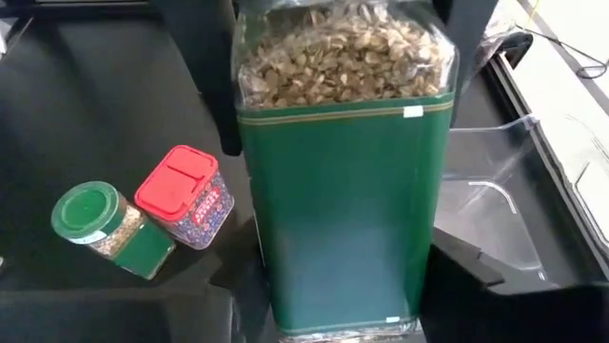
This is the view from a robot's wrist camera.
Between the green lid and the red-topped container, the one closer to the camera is the green lid.
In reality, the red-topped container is 86 millimetres wide.
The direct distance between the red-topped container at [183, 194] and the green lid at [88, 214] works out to 67 millimetres.
